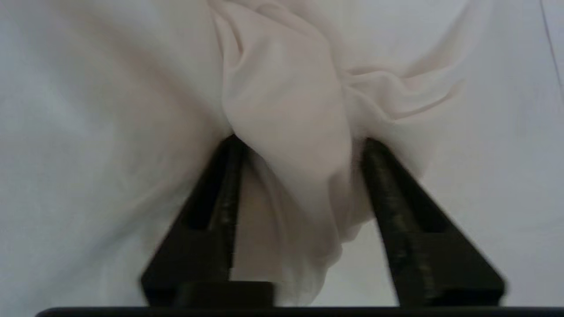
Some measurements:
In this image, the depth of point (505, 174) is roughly 6 inches.
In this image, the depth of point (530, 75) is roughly 5 inches.
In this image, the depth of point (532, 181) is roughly 6 inches.
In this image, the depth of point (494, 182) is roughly 6 inches.
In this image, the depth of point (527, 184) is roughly 6 inches.
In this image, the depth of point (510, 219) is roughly 6 inches.
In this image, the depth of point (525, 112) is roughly 5 inches.
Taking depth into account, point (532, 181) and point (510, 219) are 1 inch apart.
